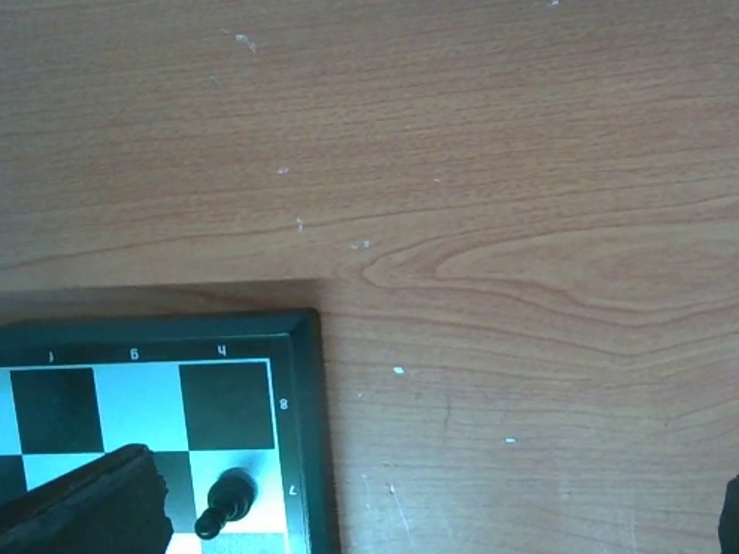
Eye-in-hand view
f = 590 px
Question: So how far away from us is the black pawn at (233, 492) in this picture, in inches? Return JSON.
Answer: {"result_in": 8.0}

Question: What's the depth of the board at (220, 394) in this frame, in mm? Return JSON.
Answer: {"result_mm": 202}

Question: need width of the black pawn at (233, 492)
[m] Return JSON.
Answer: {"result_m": 0.014}

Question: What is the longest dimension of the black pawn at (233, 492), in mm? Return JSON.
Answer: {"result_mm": 25}

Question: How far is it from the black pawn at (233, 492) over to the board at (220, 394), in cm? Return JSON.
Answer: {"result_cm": 3.4}

